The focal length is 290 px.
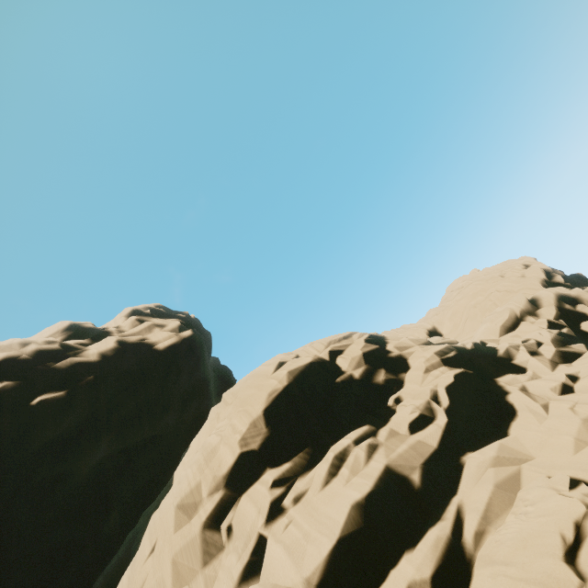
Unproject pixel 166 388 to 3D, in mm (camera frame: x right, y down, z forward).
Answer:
(-11896, 8804, 27484)

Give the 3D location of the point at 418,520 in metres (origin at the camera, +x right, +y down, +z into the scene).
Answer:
(3.90, 7.10, 9.22)

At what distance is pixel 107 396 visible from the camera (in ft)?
76.9

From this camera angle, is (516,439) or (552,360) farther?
(552,360)

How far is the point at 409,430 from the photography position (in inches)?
490

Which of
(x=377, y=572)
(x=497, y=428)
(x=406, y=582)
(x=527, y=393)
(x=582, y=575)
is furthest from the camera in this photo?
(x=527, y=393)

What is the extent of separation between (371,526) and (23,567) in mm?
19940

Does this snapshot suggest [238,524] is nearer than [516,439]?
Yes

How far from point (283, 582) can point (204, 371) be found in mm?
27015

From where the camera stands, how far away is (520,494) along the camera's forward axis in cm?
938

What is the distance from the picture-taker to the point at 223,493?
35.9 ft

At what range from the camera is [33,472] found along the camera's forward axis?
18.4m

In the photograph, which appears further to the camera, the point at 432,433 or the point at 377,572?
the point at 432,433

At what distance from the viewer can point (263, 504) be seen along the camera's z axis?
10.0 metres

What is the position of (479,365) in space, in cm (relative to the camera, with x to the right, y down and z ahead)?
(1023, 394, 1625)

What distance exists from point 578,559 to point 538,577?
1.10 meters

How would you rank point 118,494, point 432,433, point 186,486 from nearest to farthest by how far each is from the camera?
point 186,486
point 432,433
point 118,494

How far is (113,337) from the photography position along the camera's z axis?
93.0 ft

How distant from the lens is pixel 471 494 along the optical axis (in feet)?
32.3

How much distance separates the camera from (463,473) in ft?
35.4

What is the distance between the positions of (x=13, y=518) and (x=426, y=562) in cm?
2247

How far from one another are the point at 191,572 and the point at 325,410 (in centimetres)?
736

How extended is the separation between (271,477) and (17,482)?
1827 cm
